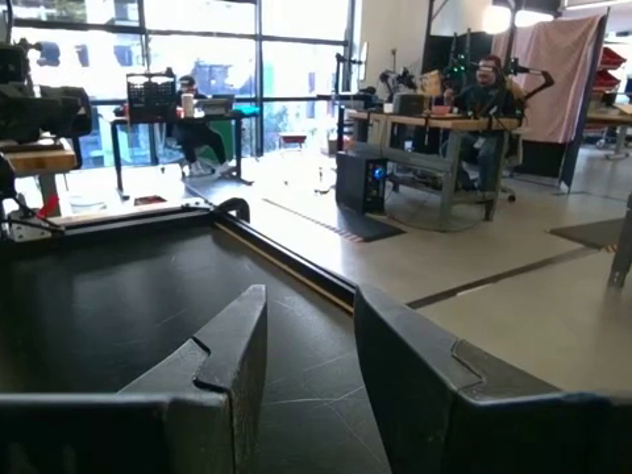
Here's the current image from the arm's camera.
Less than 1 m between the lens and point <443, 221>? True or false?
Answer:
false
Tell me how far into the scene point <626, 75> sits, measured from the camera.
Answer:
4.49 m
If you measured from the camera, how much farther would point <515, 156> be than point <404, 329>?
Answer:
3.83 m
